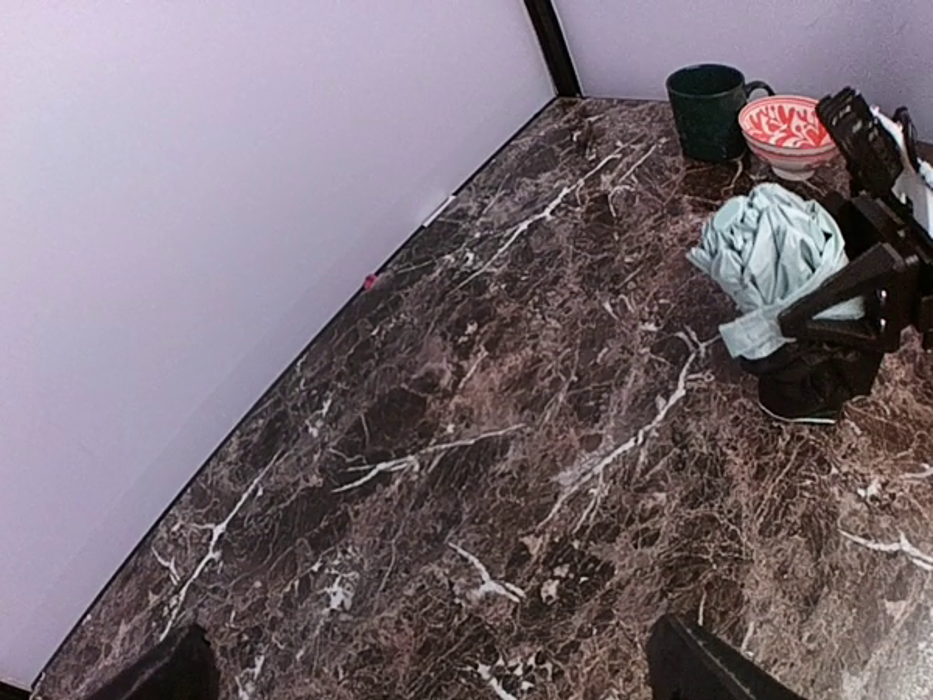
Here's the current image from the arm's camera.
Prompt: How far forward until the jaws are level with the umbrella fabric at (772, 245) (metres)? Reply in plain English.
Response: In the pointing direction, the distance still to close between the jaws and the umbrella fabric at (772, 245) is 0.176m.

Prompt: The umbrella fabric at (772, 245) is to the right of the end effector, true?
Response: Yes.

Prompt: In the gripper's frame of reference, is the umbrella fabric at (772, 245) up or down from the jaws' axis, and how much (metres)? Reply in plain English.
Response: The up/down move of the end effector in its own frame that lines it up with the umbrella fabric at (772, 245) is 0.055m up.

